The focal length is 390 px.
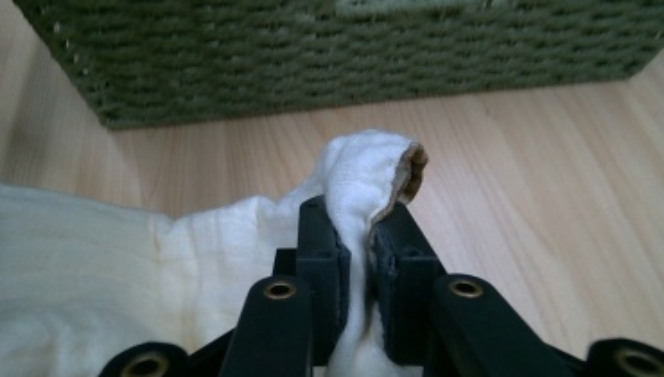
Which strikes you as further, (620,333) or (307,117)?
(307,117)

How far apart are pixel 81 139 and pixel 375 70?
19.2cm

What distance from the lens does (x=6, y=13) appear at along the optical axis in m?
0.291

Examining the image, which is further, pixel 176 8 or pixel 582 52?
pixel 582 52

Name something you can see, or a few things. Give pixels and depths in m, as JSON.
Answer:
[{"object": "basket wall", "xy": [341, 45], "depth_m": 0.226}, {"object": "cloth", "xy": [368, 189], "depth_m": 0.090}]

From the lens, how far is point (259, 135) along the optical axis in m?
0.254

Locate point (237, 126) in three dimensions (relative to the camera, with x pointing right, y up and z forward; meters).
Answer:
(-0.062, 0.041, 0.256)

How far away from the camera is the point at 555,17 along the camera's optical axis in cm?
23.6

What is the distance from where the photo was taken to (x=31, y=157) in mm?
234

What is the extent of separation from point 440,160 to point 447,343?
0.202m

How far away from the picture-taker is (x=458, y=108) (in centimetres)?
27.5

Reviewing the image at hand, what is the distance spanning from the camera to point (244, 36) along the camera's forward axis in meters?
0.209

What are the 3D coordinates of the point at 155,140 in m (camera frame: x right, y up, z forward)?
(-0.114, 0.031, 0.247)

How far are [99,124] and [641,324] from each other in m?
0.338

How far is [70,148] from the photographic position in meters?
0.240

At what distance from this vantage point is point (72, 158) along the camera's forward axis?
0.774ft

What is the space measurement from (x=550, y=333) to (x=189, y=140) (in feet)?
0.772

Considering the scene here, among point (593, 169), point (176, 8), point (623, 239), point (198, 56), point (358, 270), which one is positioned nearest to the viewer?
point (358, 270)
